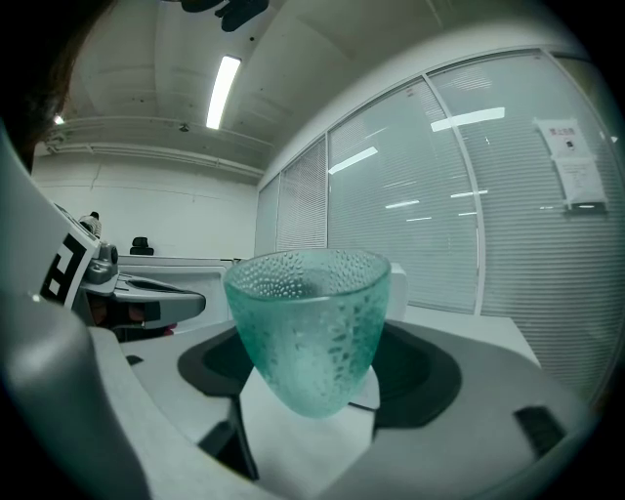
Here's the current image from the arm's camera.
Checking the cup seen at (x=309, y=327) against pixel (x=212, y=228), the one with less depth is the cup seen at (x=309, y=327).
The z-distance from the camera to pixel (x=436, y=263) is 65 centimetres.
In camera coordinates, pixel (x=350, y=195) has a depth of 114 centimetres.
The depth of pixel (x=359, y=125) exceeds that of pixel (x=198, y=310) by 92 centimetres.
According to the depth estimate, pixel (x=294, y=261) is 10 centimetres from the camera.
